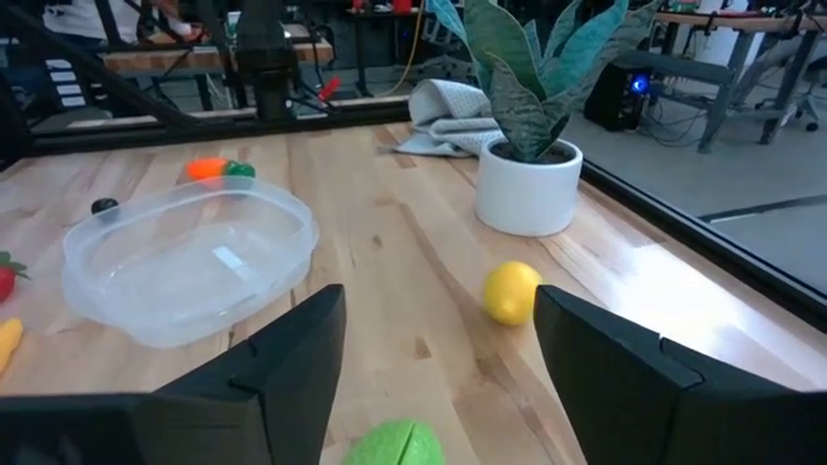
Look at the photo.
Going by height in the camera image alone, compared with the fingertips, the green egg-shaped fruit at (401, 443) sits lower.
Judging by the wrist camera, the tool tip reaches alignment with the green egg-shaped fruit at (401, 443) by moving down.
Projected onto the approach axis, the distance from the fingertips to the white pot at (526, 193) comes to 0.283 meters.
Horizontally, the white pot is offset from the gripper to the right.
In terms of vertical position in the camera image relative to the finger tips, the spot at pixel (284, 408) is further down.
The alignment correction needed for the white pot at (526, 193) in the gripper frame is 0.096 meters right and 0.049 meters down.
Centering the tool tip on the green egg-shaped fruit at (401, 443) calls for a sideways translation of 0.015 meters left.
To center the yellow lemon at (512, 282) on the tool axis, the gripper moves 0.060 meters right and 0.082 meters down.
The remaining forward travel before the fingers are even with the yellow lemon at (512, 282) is 0.168 meters.
